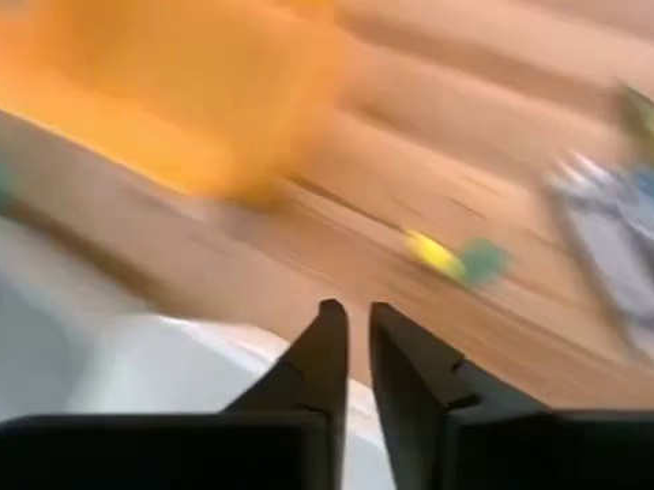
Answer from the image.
Of the spot at (598, 455) and the spot at (260, 365), the one nearer the lens is the spot at (598, 455).
When the spot at (398, 380) and the spot at (470, 351) are compared by distance to the camera, the closer is the spot at (398, 380).
Of the spot at (593, 19) and the spot at (168, 336), the more remote from the camera is the spot at (168, 336).
The spot at (162, 136) is at a depth of 27.3cm.
A straight line from the spot at (260, 365) to the spot at (470, 351) would be 11.2cm long.
